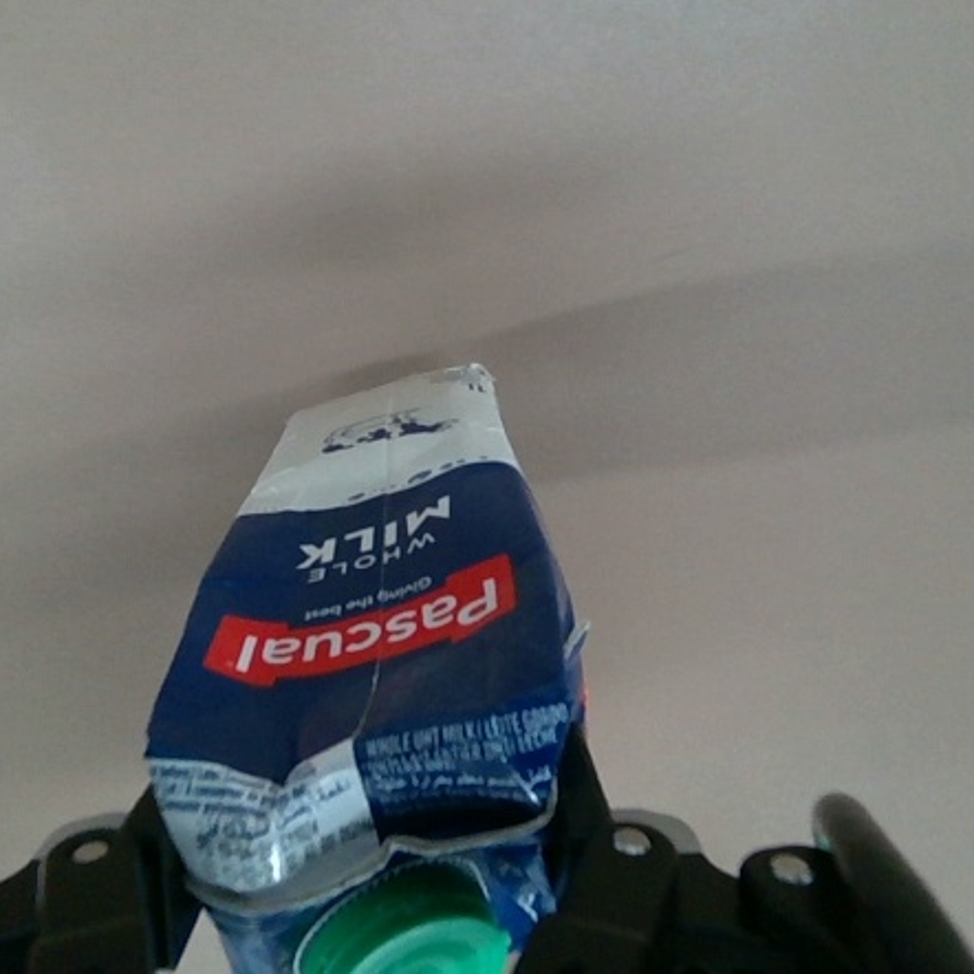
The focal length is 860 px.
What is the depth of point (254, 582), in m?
0.180
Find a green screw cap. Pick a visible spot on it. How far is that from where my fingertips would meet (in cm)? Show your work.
Where the fingertips would meet: pixel (383, 759), depth ≈ 16.4 cm
Green screw cap: pixel (421, 920), depth ≈ 13.0 cm
Ahead = object depth - fingertip depth = 13.0 - 16.4 = -3.4 cm
Right of the fingertips ≈ 0.8 cm
Down from the fingertips ≈ 1.2 cm
Distance = √(ahead² + right² + down²) = √((-3.4)² + 0.8² + 1.2²) = 3.7 cm
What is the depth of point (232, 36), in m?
0.337
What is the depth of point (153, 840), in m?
0.119
